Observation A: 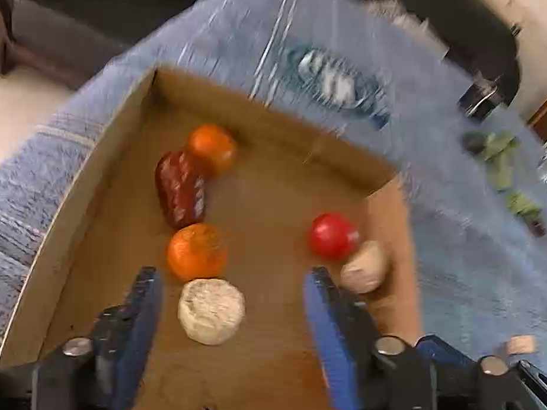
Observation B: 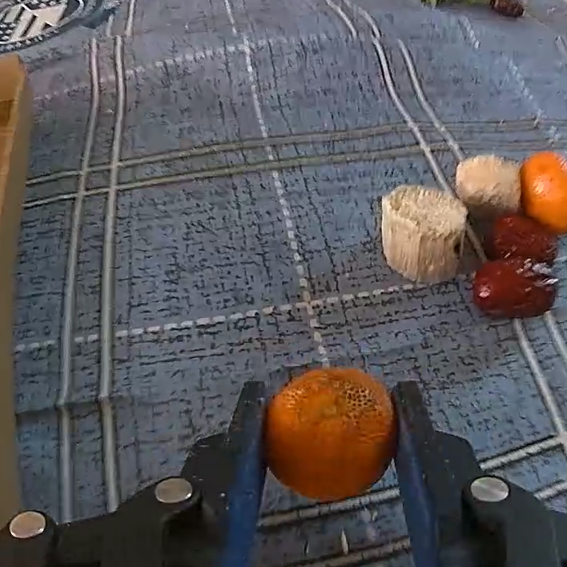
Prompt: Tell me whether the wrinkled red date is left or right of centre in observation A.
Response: left

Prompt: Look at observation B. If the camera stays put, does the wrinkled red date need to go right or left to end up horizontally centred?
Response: left

